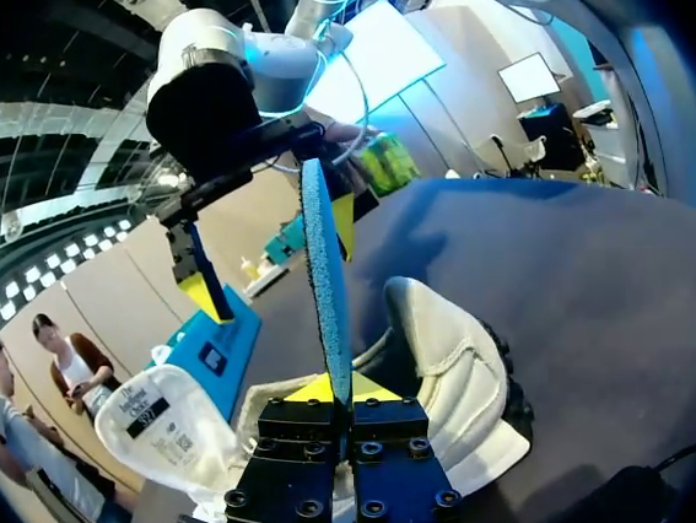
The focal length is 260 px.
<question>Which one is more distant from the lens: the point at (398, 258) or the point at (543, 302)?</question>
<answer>the point at (398, 258)</answer>
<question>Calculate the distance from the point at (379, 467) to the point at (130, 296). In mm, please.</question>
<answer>2586 millimeters</answer>
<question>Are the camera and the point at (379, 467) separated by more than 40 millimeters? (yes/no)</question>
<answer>yes</answer>
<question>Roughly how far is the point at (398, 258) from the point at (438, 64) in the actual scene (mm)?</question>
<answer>1505 millimeters</answer>
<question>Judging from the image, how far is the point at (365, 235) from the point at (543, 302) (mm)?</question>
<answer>554 millimeters</answer>
